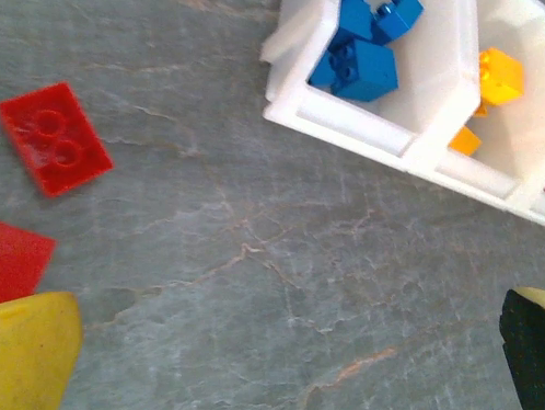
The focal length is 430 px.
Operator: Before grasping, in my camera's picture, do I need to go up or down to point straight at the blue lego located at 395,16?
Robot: That's a move up.
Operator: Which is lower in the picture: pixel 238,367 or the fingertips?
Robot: In the picture, pixel 238,367 appears lower than the fingertips.
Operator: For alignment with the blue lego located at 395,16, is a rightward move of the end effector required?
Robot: yep
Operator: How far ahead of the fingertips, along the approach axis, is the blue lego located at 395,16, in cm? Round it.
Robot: Approximately 26 centimeters.
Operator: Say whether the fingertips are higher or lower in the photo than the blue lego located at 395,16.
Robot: The fingertips are lower in the photo.
